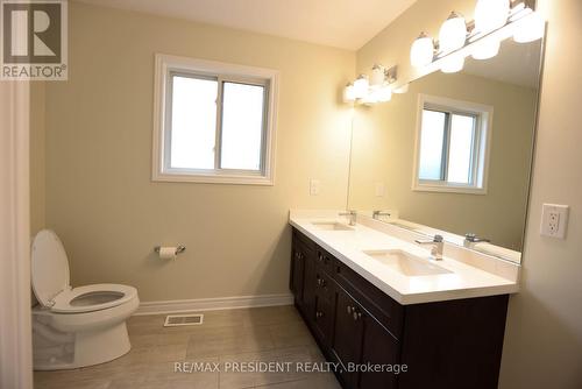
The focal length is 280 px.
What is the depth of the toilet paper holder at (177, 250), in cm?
236.9
